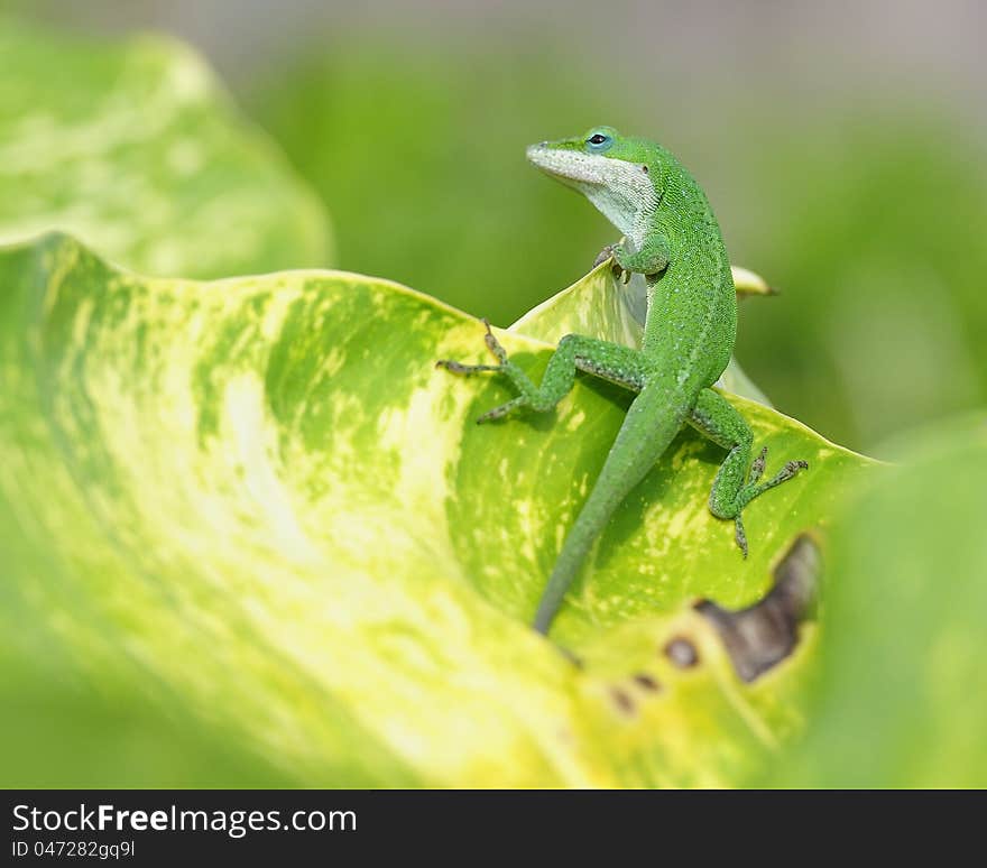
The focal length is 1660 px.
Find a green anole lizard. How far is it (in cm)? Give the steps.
Location: (666, 338)
Opposite edges: (545, 629), (639, 140)
Span in pixels = √((639 − 545)² + (629 − 140)²) = 498 px
Actual span ≈ 7.8 cm
Distance from the camera = focal length × actual span ÷ span in pixels = 1660 × 7.8 ÷ 498 = 26.0 cm
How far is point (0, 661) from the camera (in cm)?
14.4
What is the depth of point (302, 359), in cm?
17.5
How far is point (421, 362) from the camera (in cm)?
17.9
